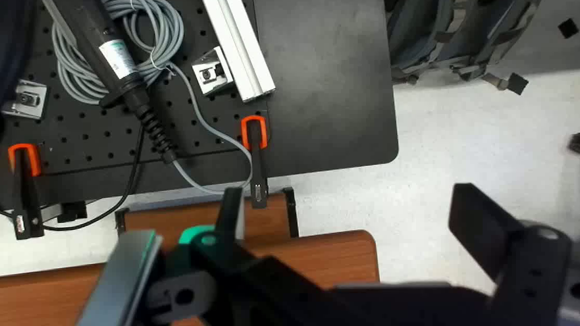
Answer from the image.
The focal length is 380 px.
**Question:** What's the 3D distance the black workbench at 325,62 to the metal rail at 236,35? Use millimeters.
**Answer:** I'd say 113 millimetres.

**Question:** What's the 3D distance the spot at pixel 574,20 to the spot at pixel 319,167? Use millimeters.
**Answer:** I'd say 1218 millimetres.

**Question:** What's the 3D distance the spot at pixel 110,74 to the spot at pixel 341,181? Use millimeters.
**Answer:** I'd say 922 millimetres.

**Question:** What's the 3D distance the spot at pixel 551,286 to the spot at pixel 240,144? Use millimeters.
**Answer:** I'd say 379 millimetres.

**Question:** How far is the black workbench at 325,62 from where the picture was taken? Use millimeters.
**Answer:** Estimated at 466 millimetres.

